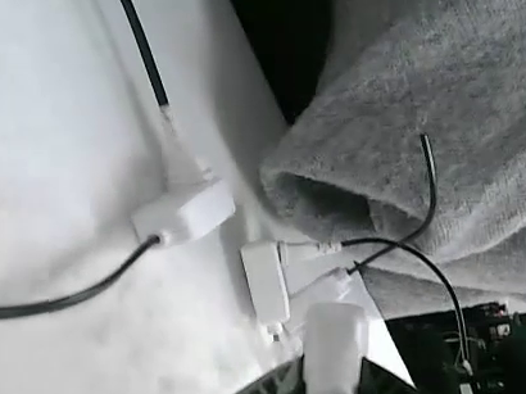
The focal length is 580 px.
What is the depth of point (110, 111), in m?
0.24
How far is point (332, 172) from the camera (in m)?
0.31
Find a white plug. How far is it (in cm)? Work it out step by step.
Position in the image: (334, 338)
Opposite edges: (302, 366), (359, 369)
Span in pixels = √((359 - 302)² + (369 - 366)²) = 57 px
True span ≈ 1.2 cm
Distance from the camera = focal length × true span / span in pixels = 580 × 1.2 / 57 = 12.2 cm
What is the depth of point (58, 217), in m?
0.21
